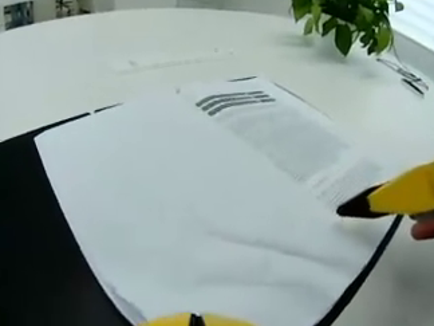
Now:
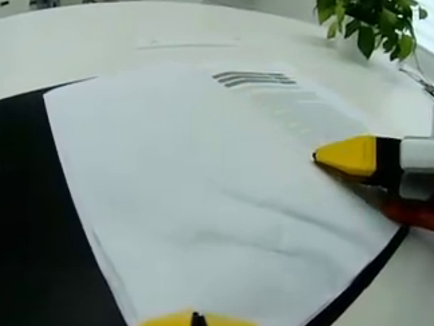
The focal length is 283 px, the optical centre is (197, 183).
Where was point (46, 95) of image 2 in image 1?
[37, 139]
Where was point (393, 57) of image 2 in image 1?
[370, 50]
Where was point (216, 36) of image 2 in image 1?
[194, 49]
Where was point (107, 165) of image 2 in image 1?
[110, 215]
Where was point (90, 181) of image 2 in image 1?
[97, 233]
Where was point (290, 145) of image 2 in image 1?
[274, 174]
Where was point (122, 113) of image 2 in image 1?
[115, 155]
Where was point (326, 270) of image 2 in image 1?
[311, 295]
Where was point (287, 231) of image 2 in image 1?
[276, 264]
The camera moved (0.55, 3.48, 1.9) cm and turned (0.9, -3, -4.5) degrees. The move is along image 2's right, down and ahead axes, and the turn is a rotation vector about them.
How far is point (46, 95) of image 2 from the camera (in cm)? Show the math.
Match in image 1: (37, 139)
Lens distortion: too large to triangulate
Estimated depth ≈ 25.6 cm
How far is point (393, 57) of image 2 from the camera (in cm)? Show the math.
Match in image 1: (370, 50)
Lens distortion: too large to triangulate
Estimated depth ≈ 73.4 cm
